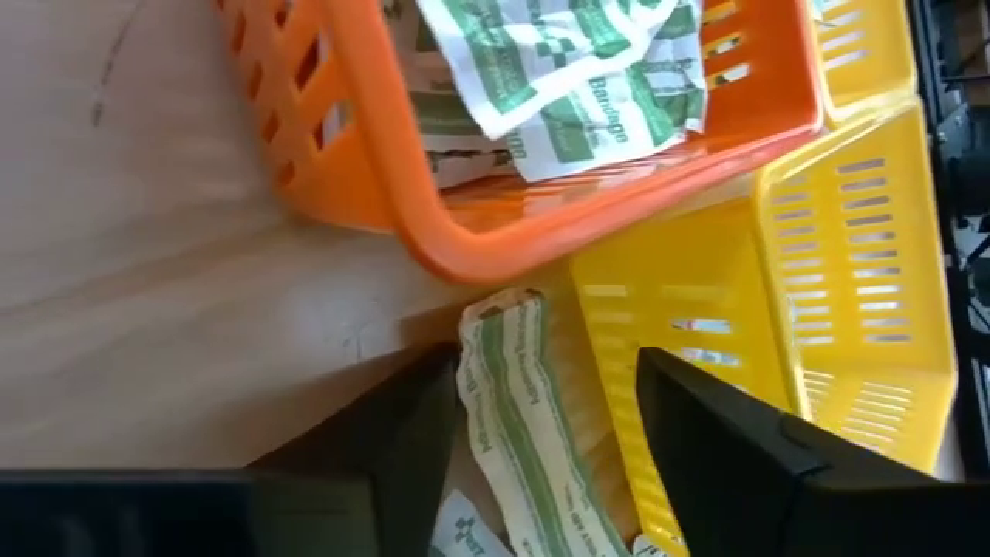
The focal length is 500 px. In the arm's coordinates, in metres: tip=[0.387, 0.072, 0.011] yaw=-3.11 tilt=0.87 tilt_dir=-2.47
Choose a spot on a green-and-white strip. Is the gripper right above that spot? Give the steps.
Green-and-white strip: at (518, 418)
Spot straight below the gripper: (517, 369)
Offset right in the image ≈ 0.002 m
Offset up in the image ≈ -0.011 m
Image right, in the arm's axes = (cos(yaw), sin(yaw)) = (cos(-3.11), sin(-3.11)) = (-1.000, -0.032)
Image up, in the arm's axes = (-sin(yaw), cos(yaw)) = (0.032, -1.000)
Move = offset right × image right + offset up × image up = 0.002 × (-1.000, -0.032) + (-0.011) × (0.032, -1.000) = (-0.002, 0.011) m
Goal = tip + move = (0.387, 0.072) + (-0.002, 0.011) = (0.385, 0.083) m
Length of the move = √((-0.002)² + 0.011²) = 0.011 m
Lined up (within 0.02 m)? 0.011 < 0.02, so yes
